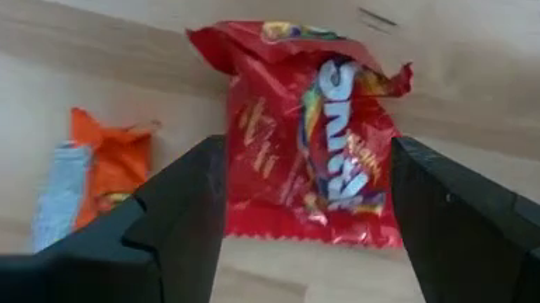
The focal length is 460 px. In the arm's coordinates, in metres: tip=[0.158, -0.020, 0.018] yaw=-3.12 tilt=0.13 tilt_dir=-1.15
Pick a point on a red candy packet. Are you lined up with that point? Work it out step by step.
Red candy packet: at (314, 164)
Spot straight below the gripper: (320, 146)
Error right in the image ≈ -0.001 m
Error up in the image ≈ -0.006 m
Image right, in the arm's axes = (cos(yaw), sin(yaw)) = (cos(-3.12), sin(-3.12)) = (-1.000, -0.022)
Image up, in the arm's axes = (-sin(yaw), cos(yaw)) = (0.022, -1.000)
Move = error right * image right + error up * image up = -0.001 * (-1.000, -0.022) + (-0.006) * (0.022, -1.000) = (0.001, 0.006) m
New position = tip + move = (0.158, -0.020) + (0.001, 0.006) = (0.159, -0.014) m
Distance to move = sqrt(0.001^2 + 0.006^2) = 0.006 m
Lined up (within 0.02 m)? 0.006 < 0.02, so yes
